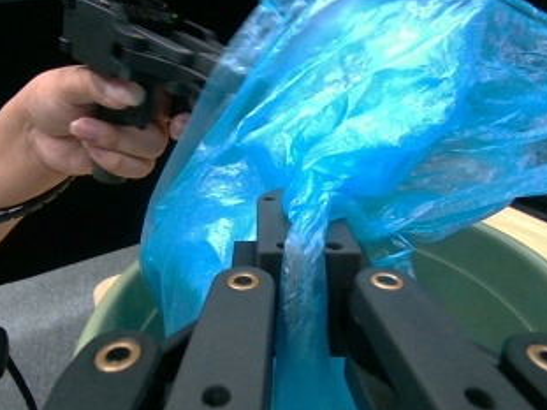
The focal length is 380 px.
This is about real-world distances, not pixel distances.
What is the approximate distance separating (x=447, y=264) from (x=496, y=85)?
0.14 m

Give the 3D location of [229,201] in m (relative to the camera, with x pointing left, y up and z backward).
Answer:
(0.015, 0.001, -0.129)

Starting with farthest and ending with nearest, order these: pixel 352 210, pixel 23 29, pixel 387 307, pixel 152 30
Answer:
pixel 23 29, pixel 152 30, pixel 352 210, pixel 387 307

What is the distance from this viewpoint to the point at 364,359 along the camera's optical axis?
71 millimetres

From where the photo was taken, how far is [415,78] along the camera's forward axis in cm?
10.2

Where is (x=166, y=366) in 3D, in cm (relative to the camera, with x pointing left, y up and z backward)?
(1.7, -2.6, -6.0)

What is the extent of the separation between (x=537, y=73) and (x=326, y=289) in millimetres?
93

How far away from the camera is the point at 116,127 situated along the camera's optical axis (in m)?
0.24

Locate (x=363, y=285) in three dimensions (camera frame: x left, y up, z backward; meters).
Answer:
(-0.016, -0.015, -0.070)

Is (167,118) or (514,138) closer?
(514,138)

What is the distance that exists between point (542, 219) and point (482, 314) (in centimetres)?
158.9

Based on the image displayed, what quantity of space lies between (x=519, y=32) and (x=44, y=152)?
27.9cm

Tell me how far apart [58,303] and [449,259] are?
1.53 metres

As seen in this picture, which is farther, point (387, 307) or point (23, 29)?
point (23, 29)

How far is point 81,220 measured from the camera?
1170 mm

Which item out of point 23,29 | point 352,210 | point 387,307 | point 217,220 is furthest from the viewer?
point 23,29

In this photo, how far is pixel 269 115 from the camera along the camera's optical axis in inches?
5.30

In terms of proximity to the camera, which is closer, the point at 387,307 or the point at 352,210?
the point at 387,307

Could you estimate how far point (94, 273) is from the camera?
5.090 ft

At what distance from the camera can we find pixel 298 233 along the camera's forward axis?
0.277 ft

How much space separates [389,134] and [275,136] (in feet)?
0.13

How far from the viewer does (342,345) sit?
0.08 m

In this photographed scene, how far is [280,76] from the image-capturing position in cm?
14.3
